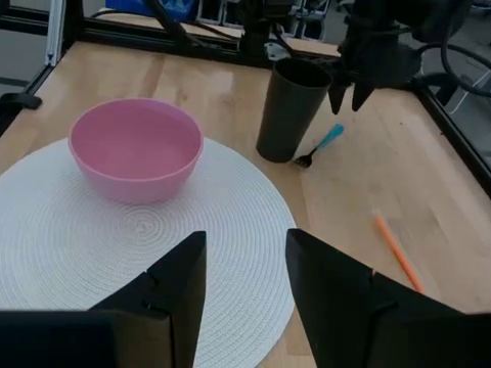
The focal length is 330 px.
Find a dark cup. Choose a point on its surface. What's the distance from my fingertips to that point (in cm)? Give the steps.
Where the fingertips would meet: at (244, 241), depth ≈ 10.9 cm
Dark cup: at (291, 108), depth ≈ 42.2 cm
Ahead = object depth - fingertip depth = 42.2 - 10.9 = 31.3 cm
Right of the fingertips ≈ 9.0 cm
Down from the fingertips ≈ -11.6 cm
Distance = sqrt(ahead^2 + right^2 + down^2) = sqrt(31.3^2 + 9.0^2 + (-11.6)^2) = 34.6 cm
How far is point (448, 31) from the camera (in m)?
0.37
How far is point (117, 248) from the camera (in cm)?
34.9
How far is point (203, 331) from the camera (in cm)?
30.2
